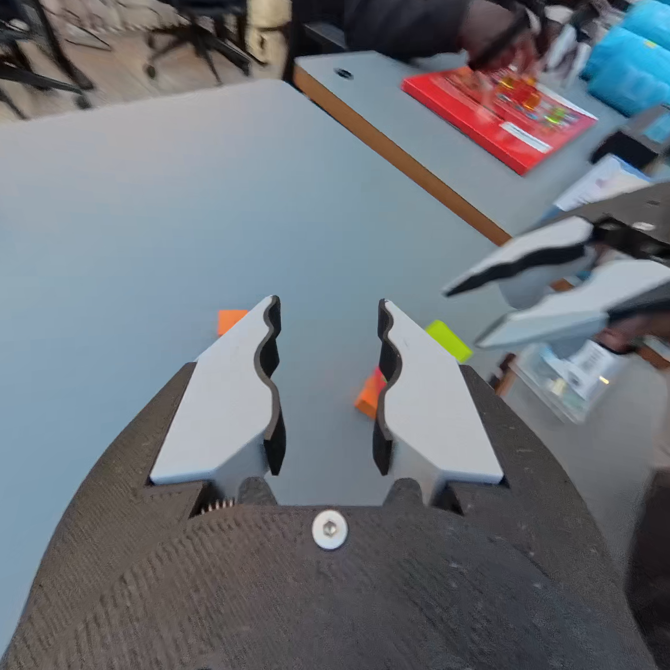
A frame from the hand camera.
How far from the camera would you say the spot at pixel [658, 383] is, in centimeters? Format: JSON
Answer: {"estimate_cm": 37.2}
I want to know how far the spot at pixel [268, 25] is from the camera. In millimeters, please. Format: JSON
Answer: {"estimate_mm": 2366}
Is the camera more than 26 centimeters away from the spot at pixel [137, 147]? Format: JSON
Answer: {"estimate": true}
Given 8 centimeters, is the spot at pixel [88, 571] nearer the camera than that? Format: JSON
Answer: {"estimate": true}
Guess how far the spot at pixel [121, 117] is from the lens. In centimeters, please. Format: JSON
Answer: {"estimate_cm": 38.3}
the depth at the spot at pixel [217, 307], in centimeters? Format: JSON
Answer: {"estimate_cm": 28.9}
